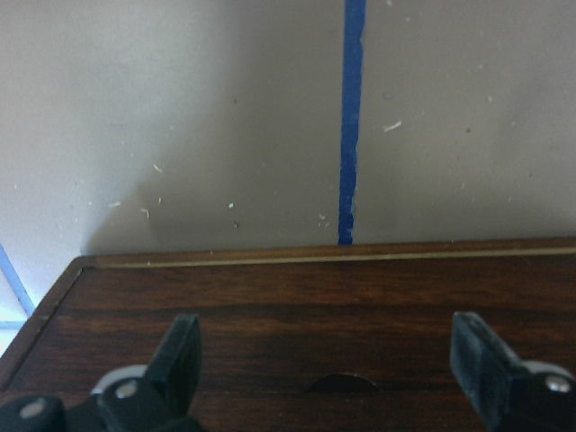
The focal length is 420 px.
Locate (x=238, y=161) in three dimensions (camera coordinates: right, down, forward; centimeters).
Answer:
(-3.3, -3.1, 24.4)

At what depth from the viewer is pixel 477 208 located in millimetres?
256

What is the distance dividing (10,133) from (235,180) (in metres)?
0.130

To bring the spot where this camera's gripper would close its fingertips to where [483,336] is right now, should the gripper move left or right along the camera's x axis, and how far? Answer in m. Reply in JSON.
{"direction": "right", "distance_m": 0.043}

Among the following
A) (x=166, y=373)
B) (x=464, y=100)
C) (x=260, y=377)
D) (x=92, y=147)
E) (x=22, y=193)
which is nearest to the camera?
(x=166, y=373)

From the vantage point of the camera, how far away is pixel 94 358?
21.3cm

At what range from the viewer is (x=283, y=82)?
217 mm

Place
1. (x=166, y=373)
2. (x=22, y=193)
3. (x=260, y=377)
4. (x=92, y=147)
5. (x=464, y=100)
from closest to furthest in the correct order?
(x=166, y=373) < (x=260, y=377) < (x=464, y=100) < (x=92, y=147) < (x=22, y=193)

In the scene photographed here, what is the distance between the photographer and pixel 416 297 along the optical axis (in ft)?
0.766

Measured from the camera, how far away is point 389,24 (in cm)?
20.0

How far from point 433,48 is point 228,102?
4.22 inches

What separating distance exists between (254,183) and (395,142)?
85mm

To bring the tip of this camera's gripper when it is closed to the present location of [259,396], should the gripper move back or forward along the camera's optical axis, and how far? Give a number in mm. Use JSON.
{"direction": "forward", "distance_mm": 30}

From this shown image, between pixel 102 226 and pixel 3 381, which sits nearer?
pixel 3 381

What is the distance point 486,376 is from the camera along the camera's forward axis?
115mm

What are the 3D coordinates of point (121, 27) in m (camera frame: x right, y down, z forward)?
(-0.085, -0.092, 0.205)

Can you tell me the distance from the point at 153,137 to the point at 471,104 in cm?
17.4

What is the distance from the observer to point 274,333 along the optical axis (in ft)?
0.720

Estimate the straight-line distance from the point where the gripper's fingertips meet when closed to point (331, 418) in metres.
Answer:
0.049

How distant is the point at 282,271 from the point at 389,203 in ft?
0.254

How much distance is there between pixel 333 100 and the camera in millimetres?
222

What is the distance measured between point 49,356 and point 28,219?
103 millimetres

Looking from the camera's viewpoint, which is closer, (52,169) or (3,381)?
(3,381)

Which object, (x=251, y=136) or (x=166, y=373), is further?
(x=251, y=136)

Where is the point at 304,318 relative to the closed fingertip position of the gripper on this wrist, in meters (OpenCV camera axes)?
(-0.006, 0.017, 0.068)

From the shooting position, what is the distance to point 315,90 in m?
0.219

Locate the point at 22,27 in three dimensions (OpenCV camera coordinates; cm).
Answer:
(-13.5, -9.3, 20.7)
